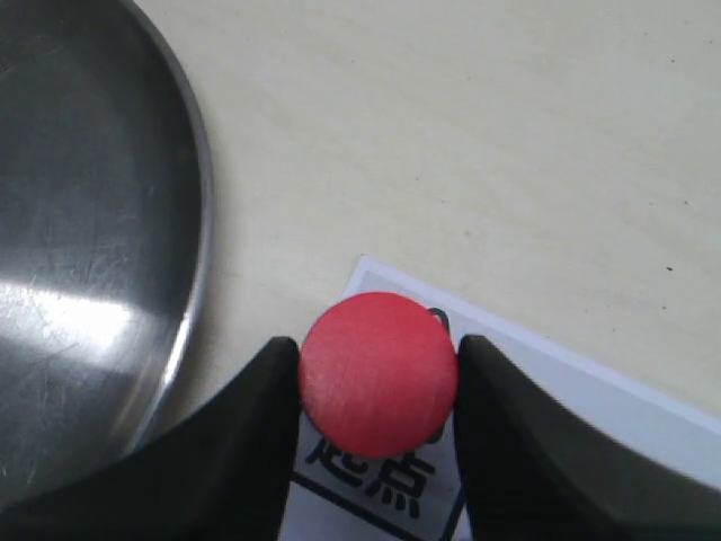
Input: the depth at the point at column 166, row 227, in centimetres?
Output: Roughly 17.5 centimetres
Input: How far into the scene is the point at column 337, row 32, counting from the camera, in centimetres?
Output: Roughly 21.1 centimetres
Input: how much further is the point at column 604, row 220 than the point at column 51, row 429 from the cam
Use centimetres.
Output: Roughly 2.8 centimetres
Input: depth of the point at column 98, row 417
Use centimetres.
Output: Roughly 15.7 centimetres
